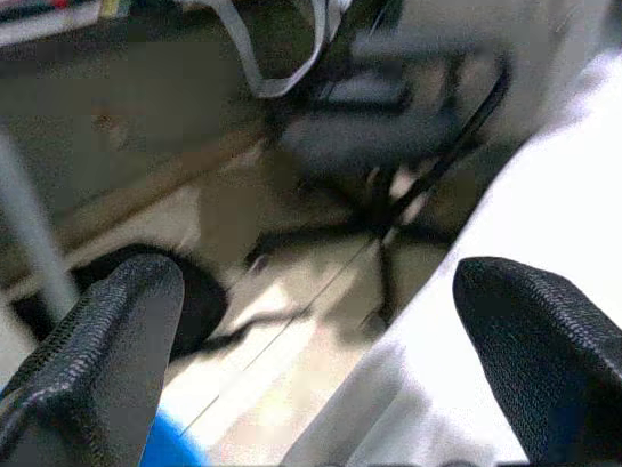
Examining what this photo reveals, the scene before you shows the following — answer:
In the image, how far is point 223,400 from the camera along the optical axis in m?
0.875

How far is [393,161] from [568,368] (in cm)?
81.5

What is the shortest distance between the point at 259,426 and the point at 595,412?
85.1cm

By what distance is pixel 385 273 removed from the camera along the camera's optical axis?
106.1 centimetres

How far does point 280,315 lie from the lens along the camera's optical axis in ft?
3.356

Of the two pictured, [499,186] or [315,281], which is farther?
[315,281]

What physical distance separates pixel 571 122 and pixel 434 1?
1.111 ft

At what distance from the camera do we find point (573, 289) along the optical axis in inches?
3.03

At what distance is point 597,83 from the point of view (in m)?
0.873

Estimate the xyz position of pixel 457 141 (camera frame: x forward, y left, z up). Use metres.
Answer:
(0.855, -0.265, 0.168)

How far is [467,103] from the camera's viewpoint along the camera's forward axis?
0.848 metres

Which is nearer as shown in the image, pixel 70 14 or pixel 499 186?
pixel 70 14

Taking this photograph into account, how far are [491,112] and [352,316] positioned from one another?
0.494 m

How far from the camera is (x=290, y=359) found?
942mm

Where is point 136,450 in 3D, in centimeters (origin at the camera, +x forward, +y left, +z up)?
(7.2, 2.8, -3.5)

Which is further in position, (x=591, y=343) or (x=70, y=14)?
(x=70, y=14)

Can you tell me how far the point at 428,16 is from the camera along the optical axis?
0.898 metres

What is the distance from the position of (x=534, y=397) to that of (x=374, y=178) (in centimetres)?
105.2

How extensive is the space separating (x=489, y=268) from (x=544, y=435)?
0.101 feet

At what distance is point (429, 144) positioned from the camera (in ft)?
2.822

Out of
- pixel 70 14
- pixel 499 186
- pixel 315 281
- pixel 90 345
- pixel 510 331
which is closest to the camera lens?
pixel 90 345

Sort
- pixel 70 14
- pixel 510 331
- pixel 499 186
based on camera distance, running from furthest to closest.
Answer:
pixel 499 186, pixel 70 14, pixel 510 331

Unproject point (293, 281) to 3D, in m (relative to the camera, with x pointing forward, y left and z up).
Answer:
(1.099, 0.041, -0.114)
